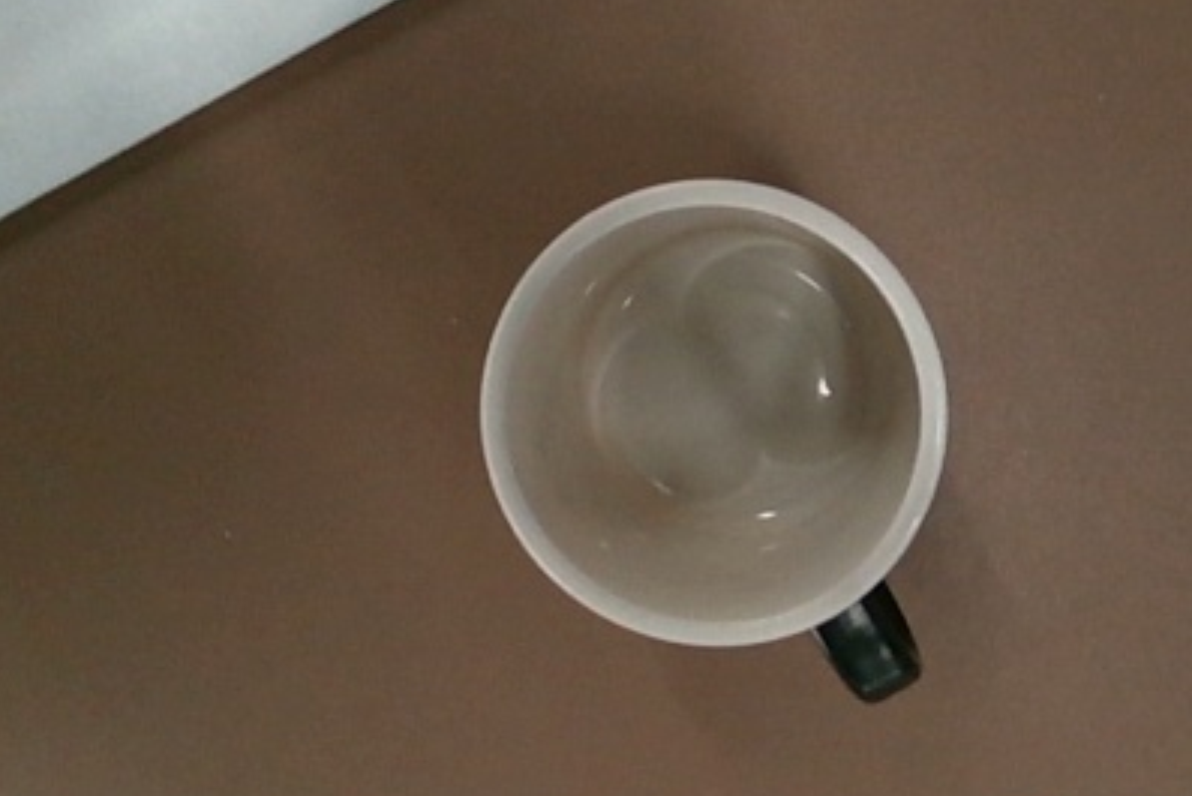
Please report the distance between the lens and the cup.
12.7 inches
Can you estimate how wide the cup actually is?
3.8 inches
